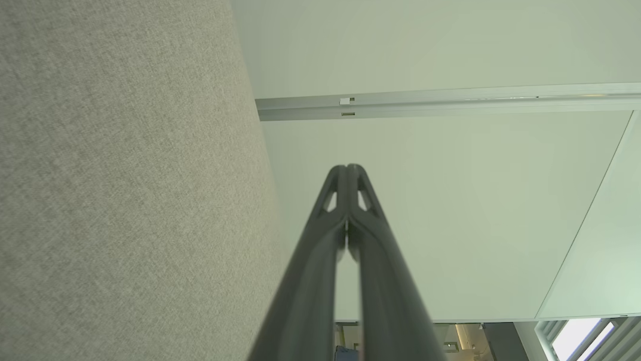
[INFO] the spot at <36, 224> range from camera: 136 millimetres
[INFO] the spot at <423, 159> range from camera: 783 millimetres
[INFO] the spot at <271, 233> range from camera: 453 millimetres
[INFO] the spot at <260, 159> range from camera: 408 millimetres
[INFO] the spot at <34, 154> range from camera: 133 millimetres
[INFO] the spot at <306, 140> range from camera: 796 millimetres
